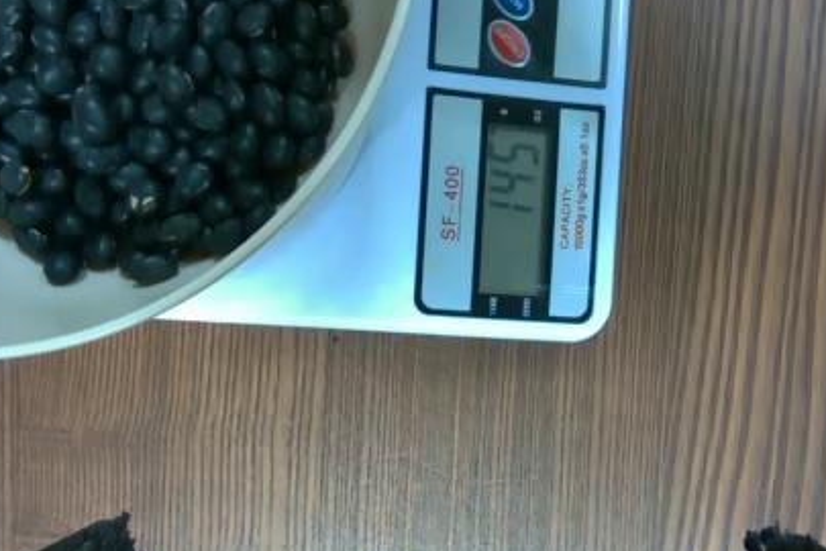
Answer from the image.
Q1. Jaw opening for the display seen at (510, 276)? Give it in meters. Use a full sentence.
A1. The display seen at (510, 276) is approximately 0.019 m in width.

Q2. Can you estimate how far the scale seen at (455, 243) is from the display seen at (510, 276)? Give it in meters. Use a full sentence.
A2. In the real scene, the display seen at (510, 276) and the scale seen at (455, 243) are separated by 0.019 m, point to point.

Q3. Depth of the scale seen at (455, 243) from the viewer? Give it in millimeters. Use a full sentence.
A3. The camera sees the scale seen at (455, 243) at a depth of 199 mm.

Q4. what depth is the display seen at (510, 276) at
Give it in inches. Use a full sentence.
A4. The display seen at (510, 276) sits 8.0 in from the camera.

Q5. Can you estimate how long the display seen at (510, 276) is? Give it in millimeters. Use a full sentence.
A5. The actual length of the display seen at (510, 276) is close to 51 mm.

